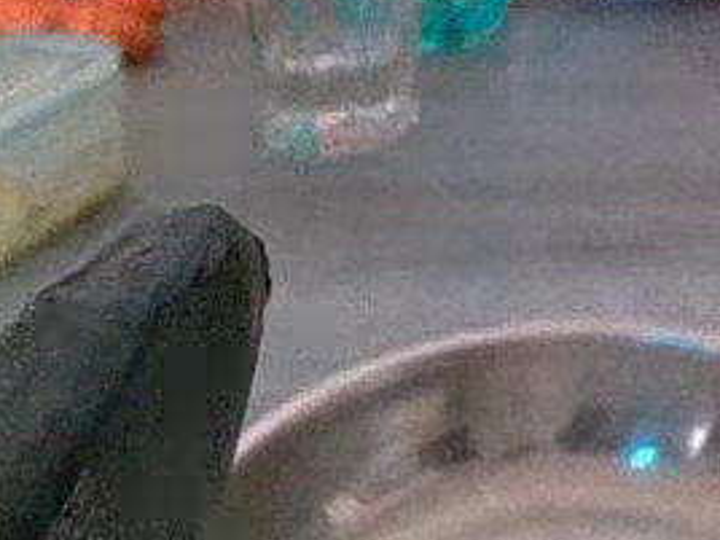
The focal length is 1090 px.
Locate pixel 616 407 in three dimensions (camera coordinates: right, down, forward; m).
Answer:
(0.057, 0.030, 0.237)

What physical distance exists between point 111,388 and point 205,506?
0.021 m

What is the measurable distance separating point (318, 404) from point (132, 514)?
0.515 ft

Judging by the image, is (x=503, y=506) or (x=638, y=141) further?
(x=638, y=141)

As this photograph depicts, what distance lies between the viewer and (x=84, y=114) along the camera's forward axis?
0.345 m

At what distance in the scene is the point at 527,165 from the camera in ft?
1.228

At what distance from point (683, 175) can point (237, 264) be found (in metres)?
0.290

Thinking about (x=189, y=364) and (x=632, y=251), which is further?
(x=632, y=251)

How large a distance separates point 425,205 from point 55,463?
0.975 feet

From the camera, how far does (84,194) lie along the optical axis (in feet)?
1.166

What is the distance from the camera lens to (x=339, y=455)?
0.233 m

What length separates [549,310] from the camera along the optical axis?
0.295 m

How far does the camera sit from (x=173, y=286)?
8.1 centimetres

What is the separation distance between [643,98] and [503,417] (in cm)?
21.4

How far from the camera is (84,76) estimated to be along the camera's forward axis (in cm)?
34.8

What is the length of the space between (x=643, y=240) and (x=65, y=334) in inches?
10.67

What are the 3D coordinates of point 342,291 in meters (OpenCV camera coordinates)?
(-0.004, 0.006, 0.317)

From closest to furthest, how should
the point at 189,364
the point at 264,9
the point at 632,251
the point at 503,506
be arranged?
1. the point at 189,364
2. the point at 503,506
3. the point at 632,251
4. the point at 264,9

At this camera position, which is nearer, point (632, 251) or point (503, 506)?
point (503, 506)

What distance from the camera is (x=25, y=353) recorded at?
0.073 metres

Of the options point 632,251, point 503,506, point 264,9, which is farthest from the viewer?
point 264,9

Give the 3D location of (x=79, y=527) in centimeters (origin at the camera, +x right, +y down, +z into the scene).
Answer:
(-1.6, 1.5, 6.5)

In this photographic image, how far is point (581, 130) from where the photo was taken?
39.5 cm
